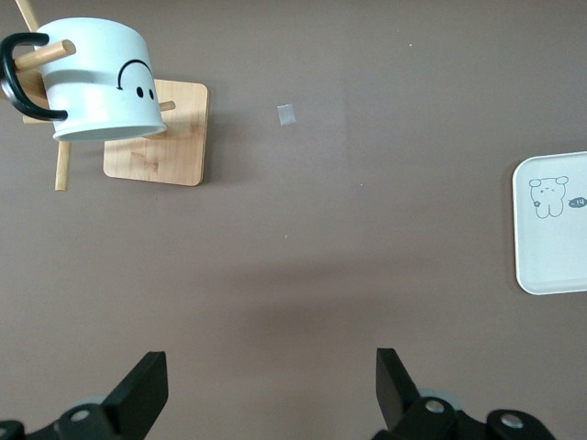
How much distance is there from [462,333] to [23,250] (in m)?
0.753

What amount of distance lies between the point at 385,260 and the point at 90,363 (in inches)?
21.29

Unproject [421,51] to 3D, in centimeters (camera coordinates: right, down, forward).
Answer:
(19.1, -26.3, 53.8)

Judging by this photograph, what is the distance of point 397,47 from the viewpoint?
0.539 m

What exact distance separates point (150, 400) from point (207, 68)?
53.2 centimetres

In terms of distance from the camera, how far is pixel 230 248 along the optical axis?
585mm

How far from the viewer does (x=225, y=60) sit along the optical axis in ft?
1.817

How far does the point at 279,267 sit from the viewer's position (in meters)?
0.584

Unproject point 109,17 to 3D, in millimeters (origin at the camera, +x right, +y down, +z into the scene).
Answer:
(-295, -326, 556)

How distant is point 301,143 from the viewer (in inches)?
22.13

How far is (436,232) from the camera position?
56.6 centimetres

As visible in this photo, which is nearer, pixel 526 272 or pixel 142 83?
pixel 142 83

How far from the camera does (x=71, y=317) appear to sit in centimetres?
61.1

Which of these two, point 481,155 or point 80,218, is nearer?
point 481,155

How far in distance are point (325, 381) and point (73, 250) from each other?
481 millimetres

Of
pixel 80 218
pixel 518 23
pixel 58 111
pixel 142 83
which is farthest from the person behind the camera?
pixel 80 218

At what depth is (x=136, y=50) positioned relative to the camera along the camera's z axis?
1.006 feet

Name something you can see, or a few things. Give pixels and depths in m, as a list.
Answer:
- small pale scrap (286,114): 0.558 m
- cup (97,79): 0.285 m
